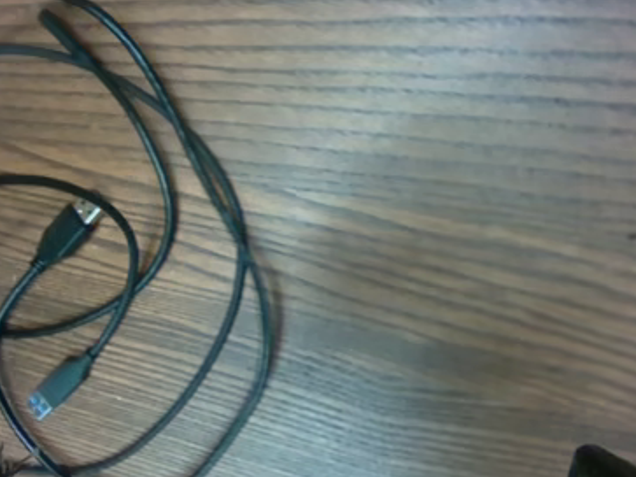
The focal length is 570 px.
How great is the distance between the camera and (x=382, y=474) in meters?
0.259

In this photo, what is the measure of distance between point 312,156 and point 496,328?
4.19 inches

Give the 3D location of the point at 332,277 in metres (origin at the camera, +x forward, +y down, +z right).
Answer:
(0.250, 0.018, 0.006)

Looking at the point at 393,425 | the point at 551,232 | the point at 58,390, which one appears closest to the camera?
the point at 551,232

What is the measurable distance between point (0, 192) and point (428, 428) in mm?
232

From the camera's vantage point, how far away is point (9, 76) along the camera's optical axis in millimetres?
262

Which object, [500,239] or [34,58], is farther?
[34,58]

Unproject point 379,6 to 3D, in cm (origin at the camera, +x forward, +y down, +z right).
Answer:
(23.2, -9.2, 2.4)

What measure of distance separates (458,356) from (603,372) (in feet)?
0.192

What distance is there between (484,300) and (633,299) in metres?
0.057

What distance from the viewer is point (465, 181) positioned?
9.28 inches

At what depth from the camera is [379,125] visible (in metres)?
0.238

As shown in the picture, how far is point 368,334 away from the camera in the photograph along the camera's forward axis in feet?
0.824

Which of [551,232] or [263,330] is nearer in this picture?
[551,232]

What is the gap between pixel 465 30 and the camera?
0.228 meters

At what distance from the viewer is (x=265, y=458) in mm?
268

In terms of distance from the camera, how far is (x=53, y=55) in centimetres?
25.4

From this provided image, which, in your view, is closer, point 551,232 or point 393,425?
point 551,232

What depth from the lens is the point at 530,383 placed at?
243 millimetres

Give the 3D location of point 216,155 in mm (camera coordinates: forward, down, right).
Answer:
(251, -36, -45)

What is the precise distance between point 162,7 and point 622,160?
0.198 m

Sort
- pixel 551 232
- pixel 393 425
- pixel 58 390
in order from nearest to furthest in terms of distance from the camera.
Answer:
pixel 551 232 → pixel 393 425 → pixel 58 390

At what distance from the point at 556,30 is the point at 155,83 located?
0.537 feet
